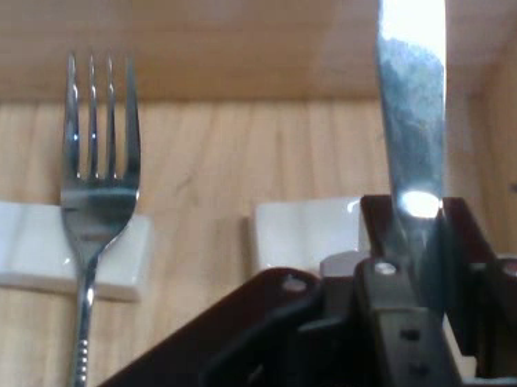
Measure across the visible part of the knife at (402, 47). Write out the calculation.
True size ≈ 1.5 cm
Edges: (377, 47), (445, 47)
Size in the image = 445 − 377 = 68 px
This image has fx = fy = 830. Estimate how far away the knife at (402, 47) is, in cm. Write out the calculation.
Distance from the camera = focal length × true size ÷ size in the image = 830 × 1.5 ÷ 68 = 18.3 cm
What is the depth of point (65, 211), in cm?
34.3
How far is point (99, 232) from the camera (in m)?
0.340
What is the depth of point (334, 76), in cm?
38.3
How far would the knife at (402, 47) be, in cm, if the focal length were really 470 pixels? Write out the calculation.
Distance from the camera = focal length × true size ÷ size in the image = 470 × 1.5 ÷ 68 = 10.4 cm
